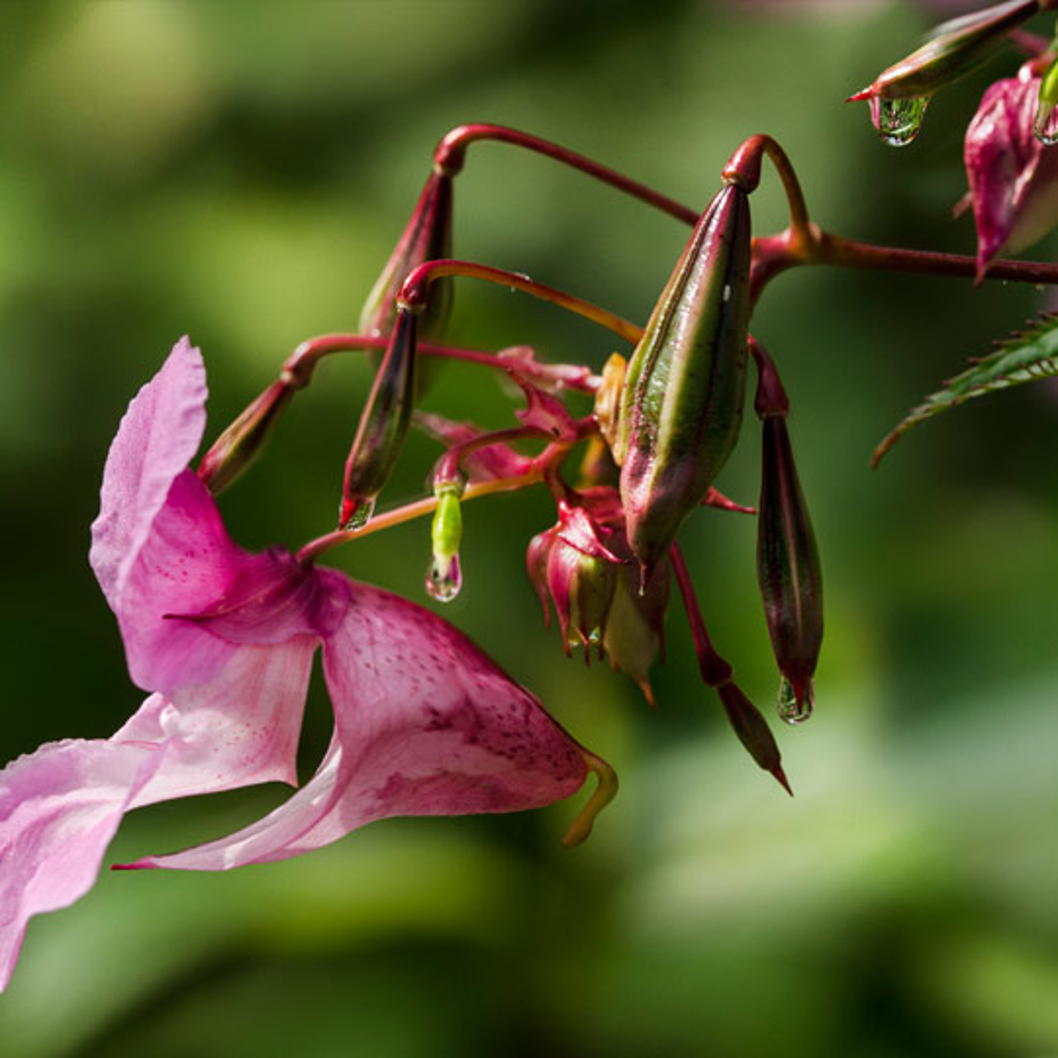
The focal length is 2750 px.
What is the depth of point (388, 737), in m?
0.185
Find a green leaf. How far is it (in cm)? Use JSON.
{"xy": [1029, 361], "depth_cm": 19.1}
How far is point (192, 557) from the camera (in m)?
0.181
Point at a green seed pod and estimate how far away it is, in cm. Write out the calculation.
Pixel: (686, 383)
Opposite edges: (643, 571), (733, 183)
Apparent span = √((733 - 643)² + (571 - 183)²) = 398 px
Physical span ≈ 2.5 cm
Distance from the camera = focal length × physical span / apparent span = 2750 × 2.5 / 398 = 17.3 cm
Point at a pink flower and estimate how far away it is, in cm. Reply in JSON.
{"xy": [240, 704], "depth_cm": 18.6}
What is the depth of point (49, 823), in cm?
18.2
